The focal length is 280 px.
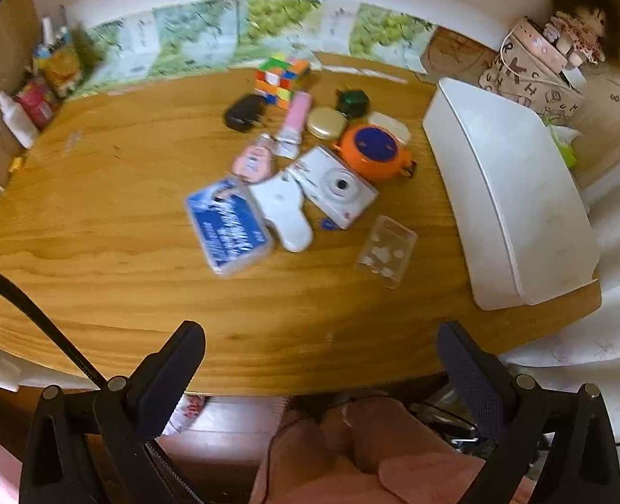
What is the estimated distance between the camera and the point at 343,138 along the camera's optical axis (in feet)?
0.984

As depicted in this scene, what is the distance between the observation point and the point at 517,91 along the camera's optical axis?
0.353m

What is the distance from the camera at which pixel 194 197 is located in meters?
0.247

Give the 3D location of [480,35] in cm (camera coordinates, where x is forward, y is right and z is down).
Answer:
(34.7, 33.9, -43.2)

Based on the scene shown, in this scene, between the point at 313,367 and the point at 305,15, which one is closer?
the point at 313,367

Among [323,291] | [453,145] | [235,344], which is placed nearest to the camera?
[235,344]

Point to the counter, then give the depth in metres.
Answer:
(91, 231), 0.251 metres

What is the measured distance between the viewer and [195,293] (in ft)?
0.821

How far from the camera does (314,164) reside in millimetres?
291

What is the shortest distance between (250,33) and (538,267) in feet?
2.046

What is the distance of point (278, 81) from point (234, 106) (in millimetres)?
64

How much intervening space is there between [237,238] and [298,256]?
0.215ft

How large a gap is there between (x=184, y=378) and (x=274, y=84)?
343 millimetres

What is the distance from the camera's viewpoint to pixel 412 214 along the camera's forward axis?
312mm

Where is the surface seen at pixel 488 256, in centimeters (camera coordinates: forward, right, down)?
(25.1, 18.9, 0.6)

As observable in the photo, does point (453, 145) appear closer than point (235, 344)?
No

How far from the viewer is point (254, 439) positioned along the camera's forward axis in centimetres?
80.4

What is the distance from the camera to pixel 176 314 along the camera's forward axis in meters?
0.240
